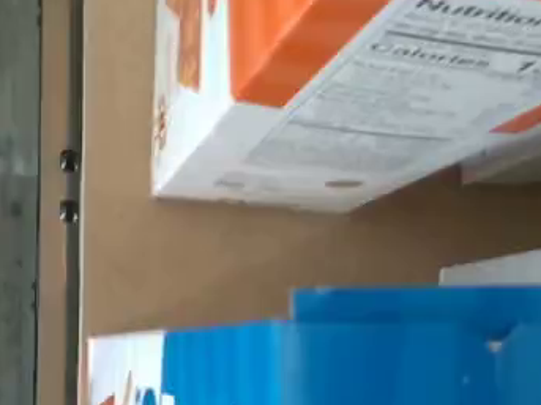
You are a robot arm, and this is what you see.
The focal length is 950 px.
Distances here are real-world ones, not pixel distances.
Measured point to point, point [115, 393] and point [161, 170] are 8.3 cm apart.
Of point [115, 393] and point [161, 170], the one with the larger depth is point [161, 170].
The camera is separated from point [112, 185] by 33.0 cm.
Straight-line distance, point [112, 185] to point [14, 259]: 72.5 cm.
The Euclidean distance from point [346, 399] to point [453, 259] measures 23.6 cm.
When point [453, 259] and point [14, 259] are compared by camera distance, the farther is point [14, 259].
